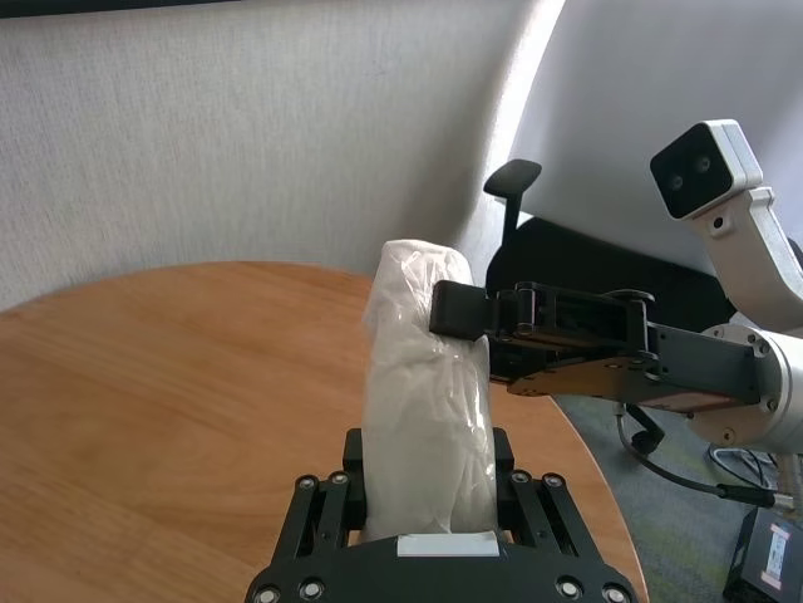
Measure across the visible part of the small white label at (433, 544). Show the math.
Real span ~ 2.1 cm
Edge pixels: (398, 545), (497, 543)
Span in pixels = sqrt((497 - 398)**2 + (545 - 543)**2) = 99 px
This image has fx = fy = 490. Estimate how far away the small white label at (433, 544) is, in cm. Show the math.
Distance from the camera = focal length * real span / span in pixels = 490 * 2.1 / 99 = 10.4 cm
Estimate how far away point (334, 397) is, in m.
0.413
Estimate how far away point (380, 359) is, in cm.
15.9
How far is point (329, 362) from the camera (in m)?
0.443
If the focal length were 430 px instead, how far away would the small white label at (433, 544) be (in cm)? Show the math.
Distance from the camera = focal length * real span / span in pixels = 430 * 2.1 / 99 = 9.1 cm
